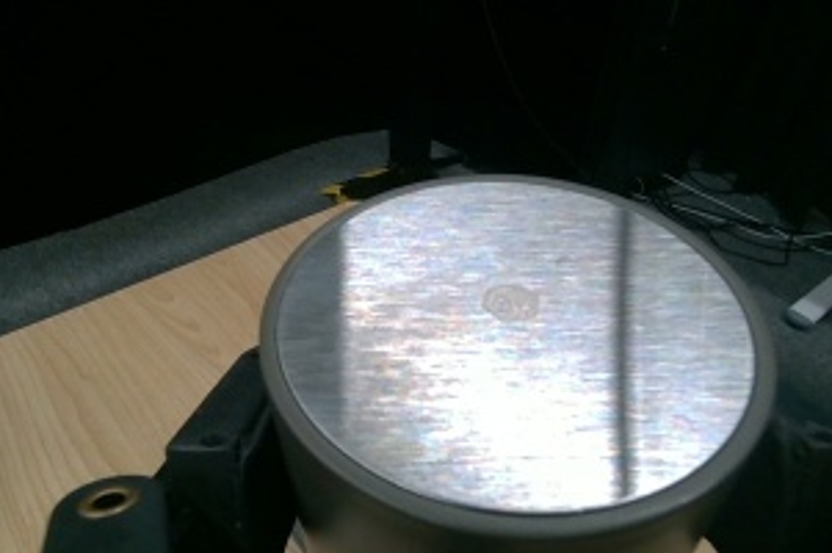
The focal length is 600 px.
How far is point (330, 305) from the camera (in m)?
0.072
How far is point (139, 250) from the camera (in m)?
1.401
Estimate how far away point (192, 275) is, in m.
0.571
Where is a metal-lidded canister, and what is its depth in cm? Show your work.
Location: (521, 352)
Edge pixels: (280, 420), (767, 420)
Apparent size = 767 - 280 = 487 px
Actual size ≈ 5.0 cm
Depth = focal length · actual size / apparent size = 600 · 5.0 / 487 = 6.2 cm
